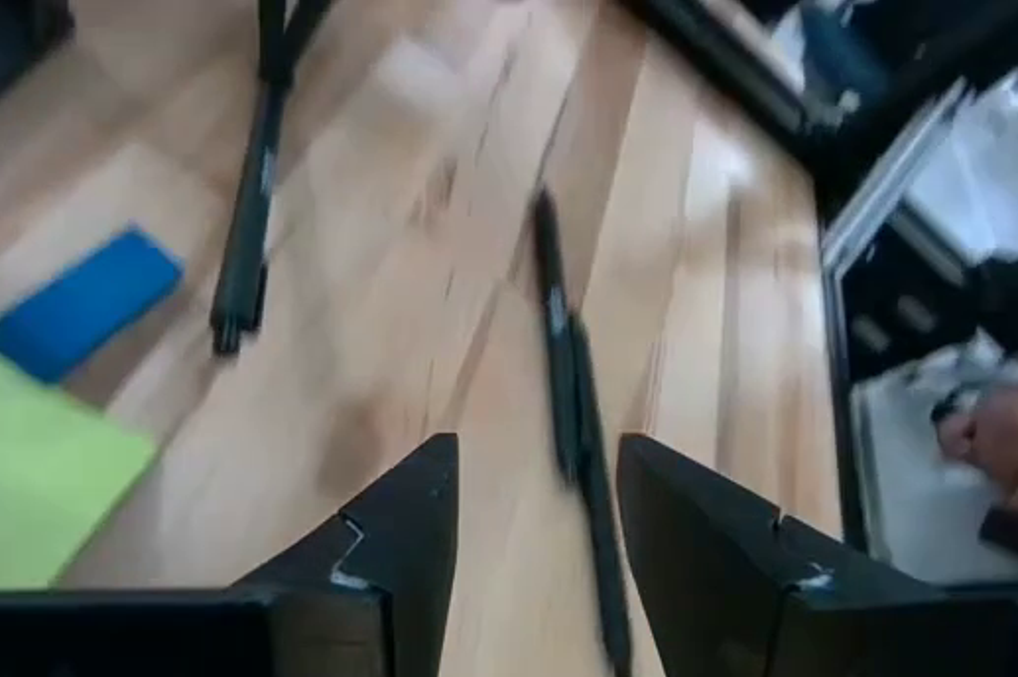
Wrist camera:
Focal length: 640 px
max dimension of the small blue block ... 4.9 centimeters
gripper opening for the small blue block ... 2.1 centimeters
